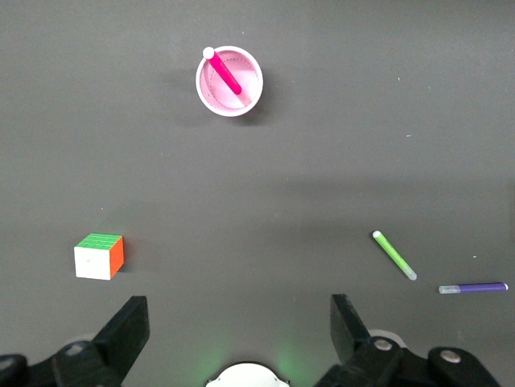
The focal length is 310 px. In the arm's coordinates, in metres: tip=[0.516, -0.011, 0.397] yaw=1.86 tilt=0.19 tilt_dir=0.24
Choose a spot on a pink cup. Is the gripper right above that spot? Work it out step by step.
Pink cup: pixel (249, 81)
Going straight down, the gripper lands at: (255, 170)
Error right in the picture: about -0.007 m
Error up in the picture: about 0.148 m
Picture right, in the arm's axes = (cos(yaw), sin(yaw)) = (cos(1.86), sin(1.86)) = (-0.285, 0.958)
Picture up, in the arm's axes = (-sin(yaw), cos(yaw)) = (-0.958, -0.285)
Move = error right * picture right + error up * picture up = -0.007 * (-0.285, 0.958) + 0.148 * (-0.958, -0.285) = (-0.140, -0.049) m
Target = tip + move = (0.516, -0.011) + (-0.140, -0.049) = (0.376, -0.060) m
Distance to move = sqrt((-0.140)^2 + (-0.049)^2) = 0.148 m
Lined up (within 0.02 m)? 0.148 >= 0.02, so no
